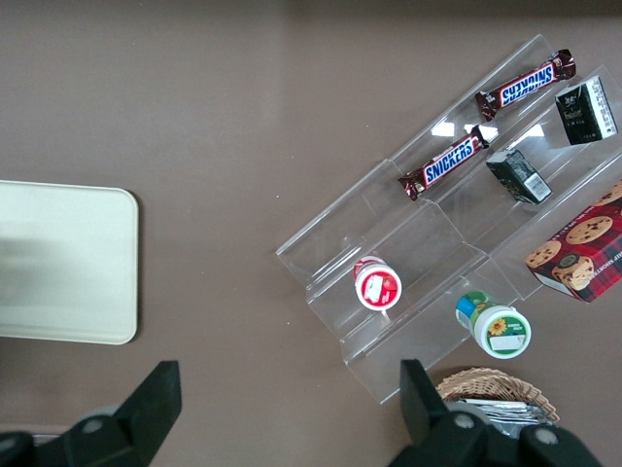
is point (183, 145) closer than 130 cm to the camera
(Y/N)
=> Y
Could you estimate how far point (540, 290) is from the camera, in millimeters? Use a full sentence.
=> In this image, the depth of point (540, 290) is roughly 601 mm.
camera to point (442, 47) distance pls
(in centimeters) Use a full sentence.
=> Point (442, 47) lies at roughly 57.0 cm from the camera.
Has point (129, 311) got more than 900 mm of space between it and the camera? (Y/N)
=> N
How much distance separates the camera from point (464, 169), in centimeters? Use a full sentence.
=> The distance between the lens and point (464, 169) is 57.7 cm.
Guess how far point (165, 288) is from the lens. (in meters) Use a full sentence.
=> In camera coordinates, point (165, 288) has a depth of 0.630 m.
